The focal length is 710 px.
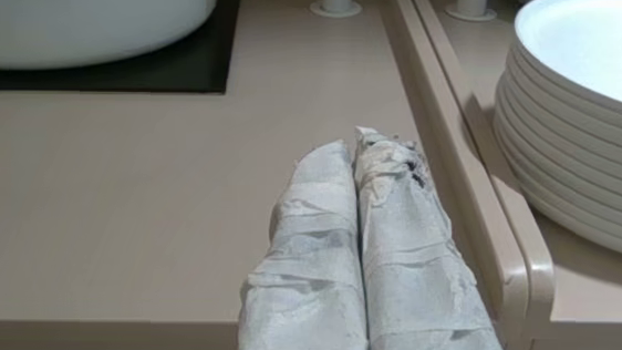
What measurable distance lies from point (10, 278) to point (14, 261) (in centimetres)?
1.4

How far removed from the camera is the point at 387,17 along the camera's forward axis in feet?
2.413

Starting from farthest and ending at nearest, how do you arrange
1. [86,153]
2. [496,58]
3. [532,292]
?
[496,58], [86,153], [532,292]

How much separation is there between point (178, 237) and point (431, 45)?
0.313 meters

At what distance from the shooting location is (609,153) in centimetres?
38.9

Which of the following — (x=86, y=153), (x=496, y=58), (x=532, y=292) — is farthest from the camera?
(x=496, y=58)

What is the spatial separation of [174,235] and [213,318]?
0.079 metres

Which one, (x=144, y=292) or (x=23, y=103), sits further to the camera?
(x=23, y=103)

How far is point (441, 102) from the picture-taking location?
0.528 m

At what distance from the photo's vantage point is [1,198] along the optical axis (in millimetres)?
453

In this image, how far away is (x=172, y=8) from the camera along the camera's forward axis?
0.632 metres

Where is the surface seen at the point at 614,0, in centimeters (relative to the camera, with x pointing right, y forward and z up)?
(22.4, 52.8, 12.8)

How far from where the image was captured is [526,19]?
47.6cm

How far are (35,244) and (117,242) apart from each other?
0.157 feet

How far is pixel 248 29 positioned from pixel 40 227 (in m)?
0.339

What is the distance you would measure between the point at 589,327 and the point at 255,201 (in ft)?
0.693

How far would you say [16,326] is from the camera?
1.192ft

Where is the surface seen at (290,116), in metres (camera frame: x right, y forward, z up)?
(-0.016, 0.556, 0.045)

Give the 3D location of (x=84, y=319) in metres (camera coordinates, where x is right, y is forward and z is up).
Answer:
(-0.117, 0.364, -0.075)

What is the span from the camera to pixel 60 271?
0.394m

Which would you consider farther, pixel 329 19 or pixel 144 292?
pixel 329 19

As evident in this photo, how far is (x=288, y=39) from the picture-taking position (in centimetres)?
68.4
